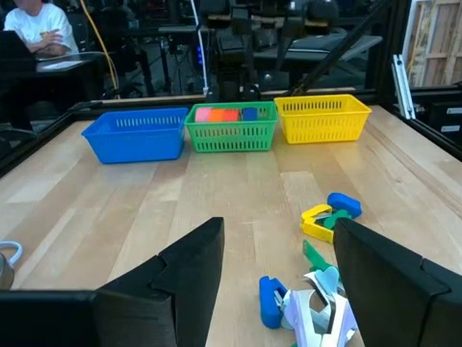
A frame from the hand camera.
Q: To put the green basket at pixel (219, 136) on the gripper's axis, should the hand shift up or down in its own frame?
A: Down
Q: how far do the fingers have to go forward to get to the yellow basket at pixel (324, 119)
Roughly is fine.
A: ~423mm
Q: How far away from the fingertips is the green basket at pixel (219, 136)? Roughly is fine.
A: ~411mm
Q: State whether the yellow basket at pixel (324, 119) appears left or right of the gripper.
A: Right
